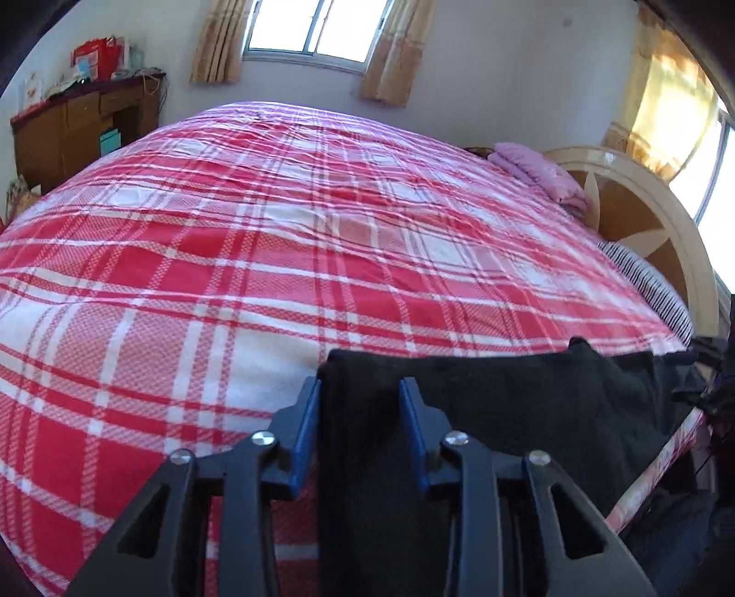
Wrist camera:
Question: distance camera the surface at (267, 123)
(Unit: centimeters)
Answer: Somewhere near 50.3 cm.

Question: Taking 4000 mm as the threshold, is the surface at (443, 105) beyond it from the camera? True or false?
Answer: False

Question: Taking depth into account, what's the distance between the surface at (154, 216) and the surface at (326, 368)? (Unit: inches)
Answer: They're about 7.5 in apart.

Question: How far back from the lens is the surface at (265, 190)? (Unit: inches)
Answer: Roughly 10.7 in.

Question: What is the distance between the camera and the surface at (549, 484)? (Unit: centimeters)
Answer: I'd estimate 5.2 cm.

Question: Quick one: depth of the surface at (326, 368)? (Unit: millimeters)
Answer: Somewhere near 123 mm.

